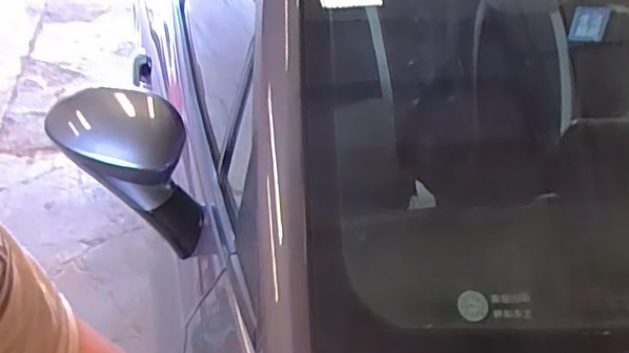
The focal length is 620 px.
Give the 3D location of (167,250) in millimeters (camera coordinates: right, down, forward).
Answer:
(-573, 289, 2431)

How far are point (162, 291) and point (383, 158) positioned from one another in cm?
102.2

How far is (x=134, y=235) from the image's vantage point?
8.285 ft

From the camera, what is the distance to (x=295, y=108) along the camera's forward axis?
3.302 feet

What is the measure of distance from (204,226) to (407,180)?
4.355ft

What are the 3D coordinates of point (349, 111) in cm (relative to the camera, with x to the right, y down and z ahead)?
(11.7, -21.5, 207.3)

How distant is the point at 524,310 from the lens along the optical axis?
717 mm

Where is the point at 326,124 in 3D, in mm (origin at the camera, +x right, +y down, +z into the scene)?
(41, -179, 2137)

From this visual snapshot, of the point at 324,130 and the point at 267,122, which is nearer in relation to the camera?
the point at 267,122

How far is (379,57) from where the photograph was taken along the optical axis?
7.726 feet

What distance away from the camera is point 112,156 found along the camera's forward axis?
2.814 feet

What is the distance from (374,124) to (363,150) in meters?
0.137

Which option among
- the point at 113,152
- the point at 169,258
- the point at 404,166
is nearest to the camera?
the point at 113,152

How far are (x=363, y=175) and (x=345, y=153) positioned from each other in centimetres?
10.8

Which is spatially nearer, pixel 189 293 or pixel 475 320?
pixel 475 320

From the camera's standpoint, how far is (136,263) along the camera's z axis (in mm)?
2475

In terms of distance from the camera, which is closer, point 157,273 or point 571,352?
point 571,352

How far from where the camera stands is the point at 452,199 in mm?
2099

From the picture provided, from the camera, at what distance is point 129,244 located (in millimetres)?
2518

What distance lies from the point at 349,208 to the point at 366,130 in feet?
1.128

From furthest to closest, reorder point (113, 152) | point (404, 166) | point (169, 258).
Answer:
point (169, 258) → point (404, 166) → point (113, 152)

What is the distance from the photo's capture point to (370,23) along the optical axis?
86.38 inches

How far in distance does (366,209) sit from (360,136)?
1.021ft
